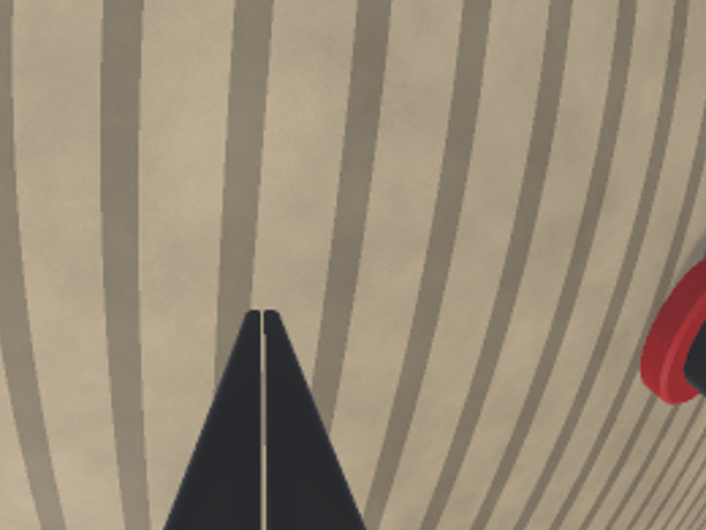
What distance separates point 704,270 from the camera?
0.276 metres

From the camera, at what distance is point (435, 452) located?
10.28 inches

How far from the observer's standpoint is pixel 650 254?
0.853 ft

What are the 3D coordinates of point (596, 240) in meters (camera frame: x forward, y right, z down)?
(0.239, 0.108, -0.008)

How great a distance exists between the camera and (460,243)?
21.1 centimetres

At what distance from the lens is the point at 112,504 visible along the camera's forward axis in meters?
0.211

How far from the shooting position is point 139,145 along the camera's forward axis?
15.4cm

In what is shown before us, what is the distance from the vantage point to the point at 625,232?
0.805 ft

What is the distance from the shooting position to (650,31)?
0.671ft

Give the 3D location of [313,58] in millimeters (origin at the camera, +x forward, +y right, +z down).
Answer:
(161, -11, -61)

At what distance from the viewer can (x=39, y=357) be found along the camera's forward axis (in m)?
0.171

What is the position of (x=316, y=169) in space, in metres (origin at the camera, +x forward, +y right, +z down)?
(0.177, -0.011, -0.030)
